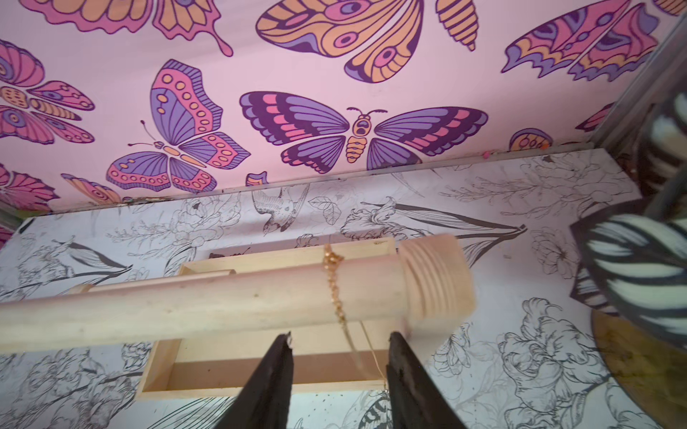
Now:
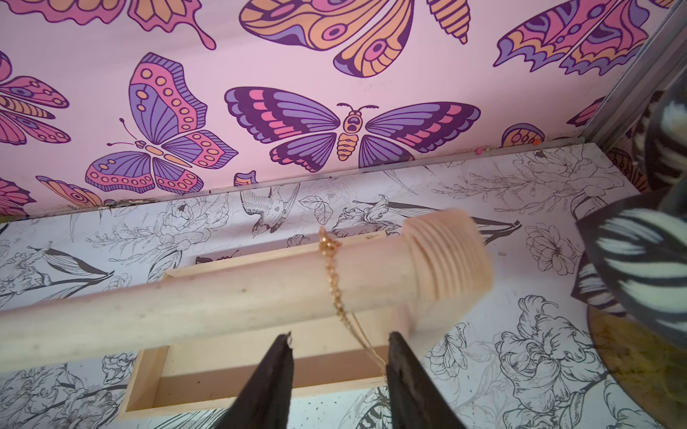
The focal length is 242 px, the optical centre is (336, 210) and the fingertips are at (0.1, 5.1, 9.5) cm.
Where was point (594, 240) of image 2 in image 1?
[585, 242]
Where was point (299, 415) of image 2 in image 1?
[306, 406]
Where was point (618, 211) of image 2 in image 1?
[608, 216]
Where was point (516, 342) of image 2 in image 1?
[519, 343]
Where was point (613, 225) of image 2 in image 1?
[603, 229]
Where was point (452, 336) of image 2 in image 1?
[456, 335]
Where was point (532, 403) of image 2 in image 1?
[534, 402]
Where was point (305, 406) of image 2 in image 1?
[312, 398]
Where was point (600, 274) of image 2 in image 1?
[591, 274]
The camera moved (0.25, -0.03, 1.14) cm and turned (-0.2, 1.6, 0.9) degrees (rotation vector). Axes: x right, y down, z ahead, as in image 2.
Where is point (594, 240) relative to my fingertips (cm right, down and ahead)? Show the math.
In image 1: (585, 242)
Lens distortion: small
Without the rotation = (585, 242) rotated by (0.2, -1.6, -0.9) degrees = (572, 237)
Parallax in x = 572 - 594 = -22 px
Pixels from centre = 572 - 336 = 236 px
Depth = (focal length * move right - pixels from centre * move ahead) / parallax = (242 * 0.25 - 236 * 1.14) / (-22) = (60.5 - 269.04) / (-22) = -208.54 / (-22) = 9.5 cm
Right of the camera = (x - centre x) * depth / focal length = (594 - 336) * 9.5 / 242 = 10.1 cm
Down from the camera = (y - centre y) * depth / focal length = (240 - 210) * 9.5 / 242 = 1.2 cm
From the fingertips = (right, down, depth) - fingertips = (10.1, 1.2, 9.5) - (0.1, 5.1, 9.5) = (10.0, -3.9, 0.0) cm
Would closing now pinch that exact spot? no
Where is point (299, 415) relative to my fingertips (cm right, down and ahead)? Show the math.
In image 1: (306, 406)
Lens distortion: small
Without the rotation = (306, 406) rotated by (0.2, -1.6, -0.9) degrees = (302, 406)
Parallax in y = 406 - 415 = -9 px, too small to triangulate
Depth ~ 24.8 cm
Right of the camera ~ -3.9 cm
Down from the camera ~ 19.7 cm
From the fingertips = (right, down, depth) - fingertips = (-3.9, 19.7, 24.8) - (0.1, 5.1, 9.5) = (-4.0, 14.6, 15.3) cm
Would closing now pinch that exact spot? no
